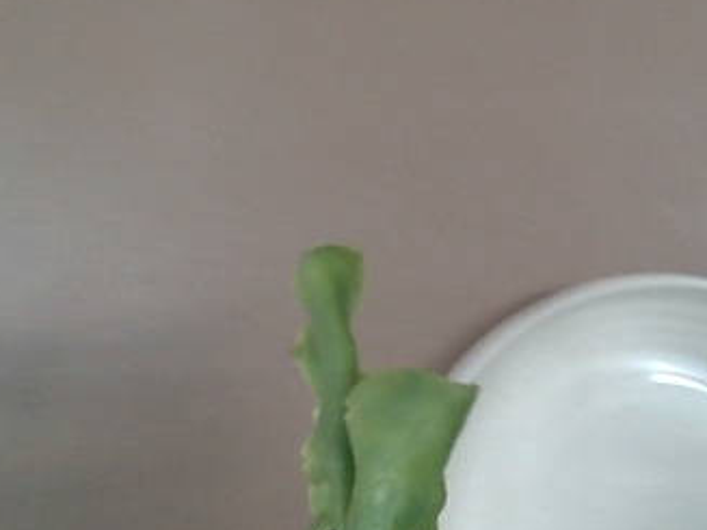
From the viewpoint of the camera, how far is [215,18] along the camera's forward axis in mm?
349

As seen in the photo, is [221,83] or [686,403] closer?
[686,403]

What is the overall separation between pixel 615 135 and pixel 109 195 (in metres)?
0.21

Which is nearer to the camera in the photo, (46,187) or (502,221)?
(502,221)

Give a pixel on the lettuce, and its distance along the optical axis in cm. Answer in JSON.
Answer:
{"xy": [368, 464], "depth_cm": 14.0}

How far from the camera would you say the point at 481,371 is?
1.032 feet

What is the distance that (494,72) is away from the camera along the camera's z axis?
334mm

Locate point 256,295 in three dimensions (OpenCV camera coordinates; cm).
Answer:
(-3.9, 1.2, 34.6)

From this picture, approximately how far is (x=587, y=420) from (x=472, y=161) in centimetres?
11.2

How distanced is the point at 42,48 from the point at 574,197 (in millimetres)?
227

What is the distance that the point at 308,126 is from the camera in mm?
344

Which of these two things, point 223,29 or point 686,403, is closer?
point 686,403

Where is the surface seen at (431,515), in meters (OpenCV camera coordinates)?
(0.014, 0.044, 0.144)

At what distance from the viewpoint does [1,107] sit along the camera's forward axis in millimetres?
361

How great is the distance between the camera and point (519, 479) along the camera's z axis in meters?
0.32

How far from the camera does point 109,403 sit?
13.93 inches

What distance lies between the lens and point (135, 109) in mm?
354

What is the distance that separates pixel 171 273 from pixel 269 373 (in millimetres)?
57
